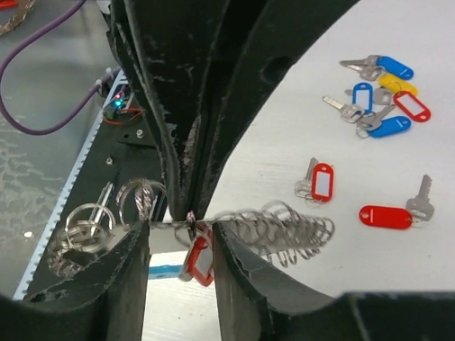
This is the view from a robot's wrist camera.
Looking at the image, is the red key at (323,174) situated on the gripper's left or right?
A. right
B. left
A. right
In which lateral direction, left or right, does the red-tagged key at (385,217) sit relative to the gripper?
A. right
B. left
A. right
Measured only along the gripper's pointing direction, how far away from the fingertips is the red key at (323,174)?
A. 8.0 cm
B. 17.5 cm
B. 17.5 cm
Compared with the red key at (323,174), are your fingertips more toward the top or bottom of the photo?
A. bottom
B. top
A. bottom
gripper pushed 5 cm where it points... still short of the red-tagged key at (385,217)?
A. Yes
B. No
A. Yes
